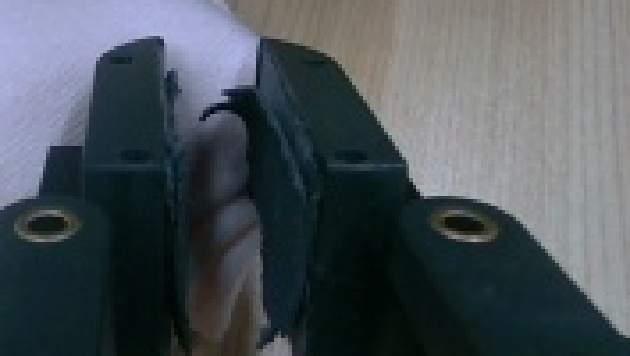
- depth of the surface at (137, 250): 7.1 cm
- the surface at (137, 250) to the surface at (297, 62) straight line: 3.2 cm
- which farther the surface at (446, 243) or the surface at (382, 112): the surface at (382, 112)
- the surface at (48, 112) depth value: 9.1 cm
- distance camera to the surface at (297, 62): 9.2 cm
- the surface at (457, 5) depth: 15.1 cm
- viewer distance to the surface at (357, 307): 7.9 cm
